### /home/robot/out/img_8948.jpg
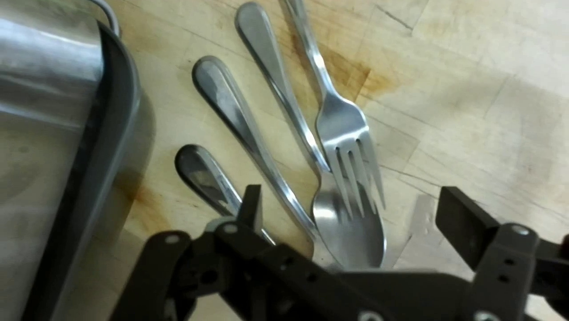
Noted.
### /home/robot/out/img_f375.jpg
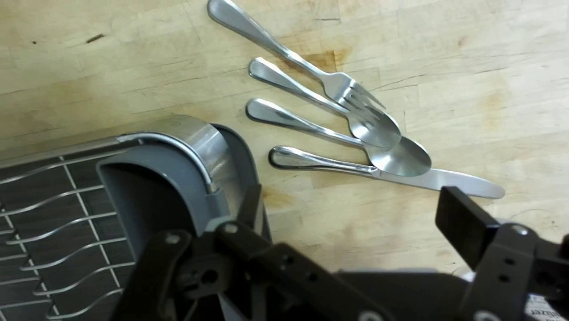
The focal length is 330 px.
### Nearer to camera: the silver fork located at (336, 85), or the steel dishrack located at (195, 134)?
the steel dishrack

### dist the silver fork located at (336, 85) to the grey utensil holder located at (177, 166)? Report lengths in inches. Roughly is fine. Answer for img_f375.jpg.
~7 inches

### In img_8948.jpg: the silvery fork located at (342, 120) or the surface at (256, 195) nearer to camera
the surface at (256, 195)

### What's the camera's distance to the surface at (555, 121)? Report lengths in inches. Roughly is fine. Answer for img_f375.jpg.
~13 inches

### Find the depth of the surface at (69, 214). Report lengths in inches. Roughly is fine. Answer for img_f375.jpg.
~14 inches

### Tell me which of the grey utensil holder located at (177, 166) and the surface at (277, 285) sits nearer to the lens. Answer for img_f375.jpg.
the surface at (277, 285)

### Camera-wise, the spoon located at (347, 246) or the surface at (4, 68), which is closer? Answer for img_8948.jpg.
the surface at (4, 68)

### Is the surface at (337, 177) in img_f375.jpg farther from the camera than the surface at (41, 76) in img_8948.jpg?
yes

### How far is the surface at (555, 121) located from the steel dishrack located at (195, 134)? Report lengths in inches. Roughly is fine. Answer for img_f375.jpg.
~13 inches

